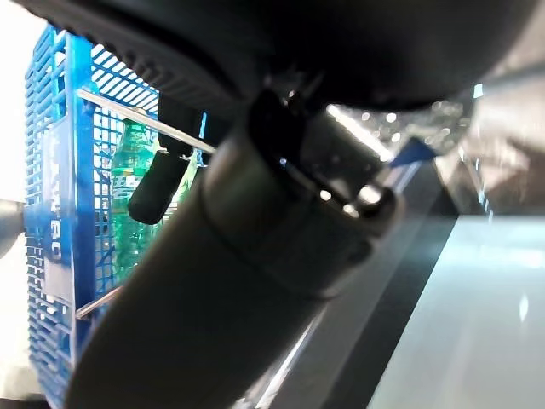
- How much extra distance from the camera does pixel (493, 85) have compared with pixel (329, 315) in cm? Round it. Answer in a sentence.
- The distance from the camera to pixel (493, 85) minus the distance to pixel (329, 315) comes out to 14 cm.
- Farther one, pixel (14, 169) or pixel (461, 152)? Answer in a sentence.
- Ranking pixel (14, 169) and pixel (461, 152) by depth, the farther comes out as pixel (461, 152).
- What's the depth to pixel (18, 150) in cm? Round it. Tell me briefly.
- The z-distance from the camera to pixel (18, 150) is 40 cm.
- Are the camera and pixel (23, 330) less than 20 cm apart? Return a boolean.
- False
